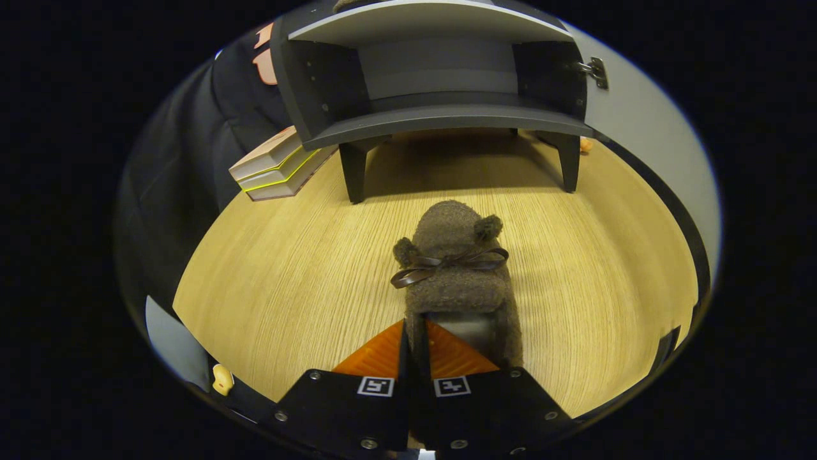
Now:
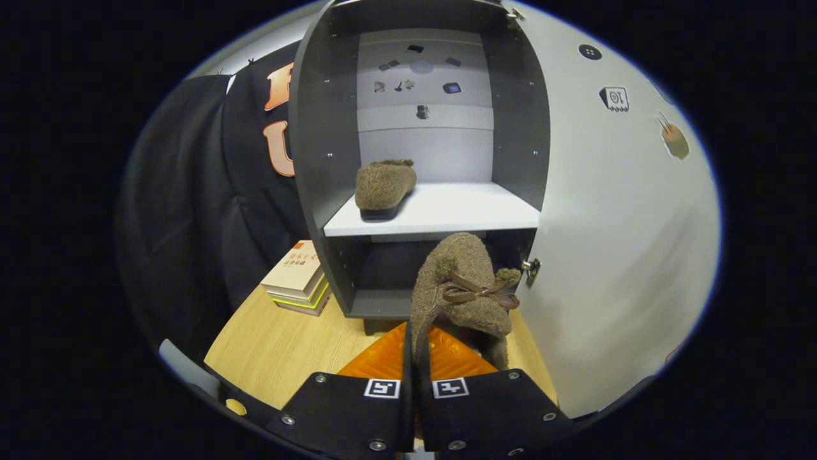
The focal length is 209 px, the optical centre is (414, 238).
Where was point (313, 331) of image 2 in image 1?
[281, 216]
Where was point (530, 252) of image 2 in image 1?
[581, 57]
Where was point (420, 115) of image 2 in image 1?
out of view
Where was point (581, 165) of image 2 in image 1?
out of view
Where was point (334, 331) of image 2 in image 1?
[307, 209]
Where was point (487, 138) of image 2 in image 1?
out of view
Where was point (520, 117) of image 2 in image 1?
out of view
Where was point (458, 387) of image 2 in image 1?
on the gripper
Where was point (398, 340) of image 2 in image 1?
on the gripper
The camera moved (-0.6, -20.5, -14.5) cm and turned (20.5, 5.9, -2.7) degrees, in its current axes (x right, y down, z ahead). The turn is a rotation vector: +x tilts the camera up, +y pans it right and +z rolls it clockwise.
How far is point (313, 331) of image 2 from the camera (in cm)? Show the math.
Match in image 1: (281, 216)
Lens distortion: too large to triangulate
Depth by eye ≈ 41.1 cm
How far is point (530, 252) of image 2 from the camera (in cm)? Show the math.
Match in image 1: (581, 57)
Lens distortion: too large to triangulate
Depth by eye ≈ 30.8 cm
